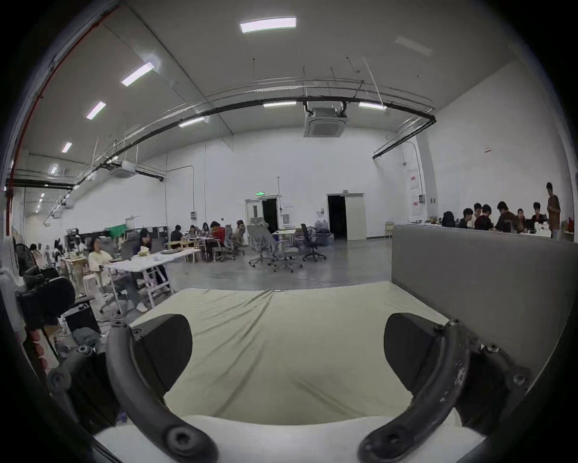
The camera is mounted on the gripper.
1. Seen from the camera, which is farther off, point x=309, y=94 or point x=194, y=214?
Point x=194, y=214
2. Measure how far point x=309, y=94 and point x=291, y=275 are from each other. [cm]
541cm
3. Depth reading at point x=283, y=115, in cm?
591cm
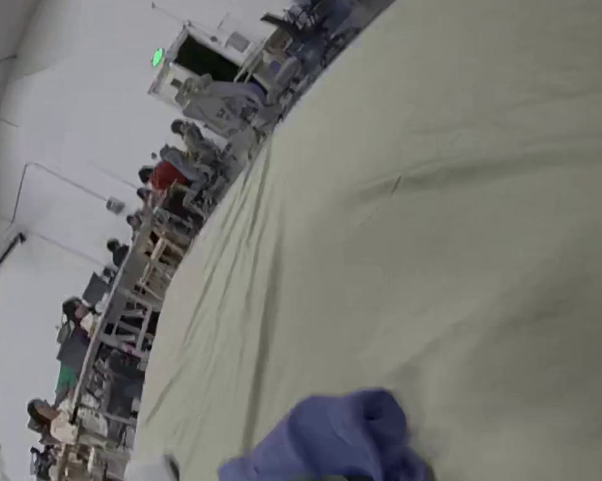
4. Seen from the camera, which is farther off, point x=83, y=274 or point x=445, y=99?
Point x=83, y=274
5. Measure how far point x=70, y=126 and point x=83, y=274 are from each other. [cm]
401cm
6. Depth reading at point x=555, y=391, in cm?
17cm
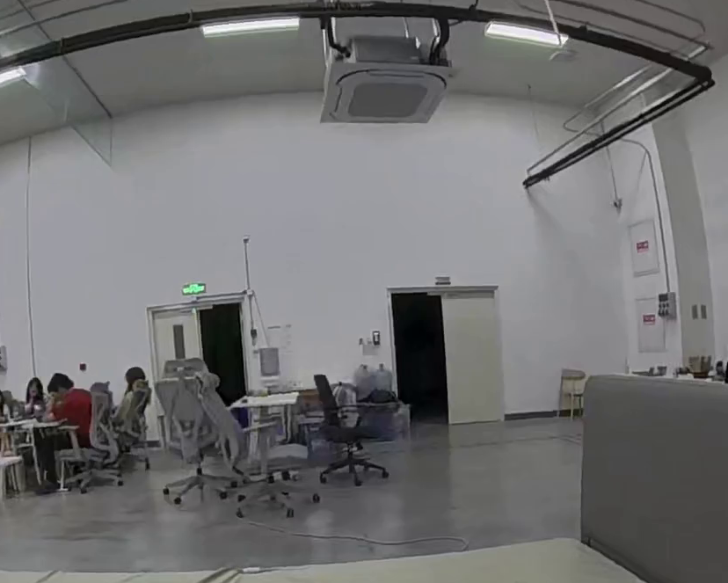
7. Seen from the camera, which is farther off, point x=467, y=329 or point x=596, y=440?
Point x=467, y=329
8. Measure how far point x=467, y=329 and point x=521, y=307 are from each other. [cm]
96cm
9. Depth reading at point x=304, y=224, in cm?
735cm
